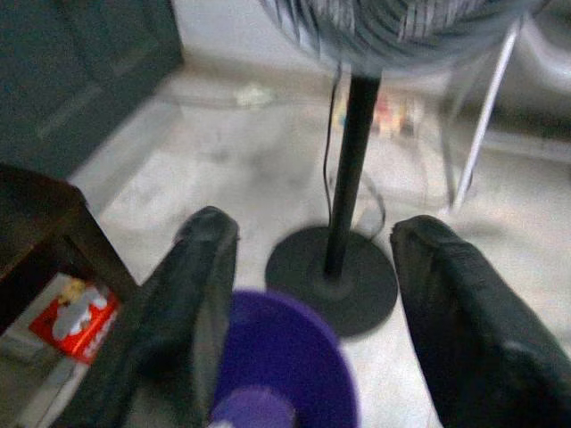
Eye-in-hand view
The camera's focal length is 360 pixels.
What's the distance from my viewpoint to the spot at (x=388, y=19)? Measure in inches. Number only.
10.9
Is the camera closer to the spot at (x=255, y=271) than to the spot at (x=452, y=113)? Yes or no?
yes
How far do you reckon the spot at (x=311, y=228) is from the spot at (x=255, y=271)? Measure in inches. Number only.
6.4
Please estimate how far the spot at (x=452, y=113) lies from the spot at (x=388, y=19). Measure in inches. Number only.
38.1
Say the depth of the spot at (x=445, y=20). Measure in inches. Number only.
10.4
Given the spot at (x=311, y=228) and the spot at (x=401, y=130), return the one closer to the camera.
spot at (x=311, y=228)
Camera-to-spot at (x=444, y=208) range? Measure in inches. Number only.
35.2
